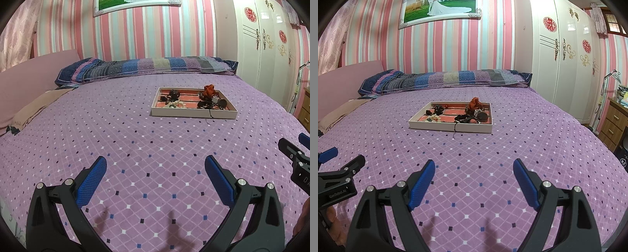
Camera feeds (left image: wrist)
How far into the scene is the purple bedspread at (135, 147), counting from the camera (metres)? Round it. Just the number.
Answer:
0.30
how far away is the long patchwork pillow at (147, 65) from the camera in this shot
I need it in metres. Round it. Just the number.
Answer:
1.09
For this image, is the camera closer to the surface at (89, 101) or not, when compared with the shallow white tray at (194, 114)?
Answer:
no
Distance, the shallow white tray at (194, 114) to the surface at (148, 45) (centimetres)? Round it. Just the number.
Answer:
156
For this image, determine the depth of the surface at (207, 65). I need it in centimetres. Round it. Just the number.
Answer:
111
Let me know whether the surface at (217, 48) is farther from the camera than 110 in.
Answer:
no
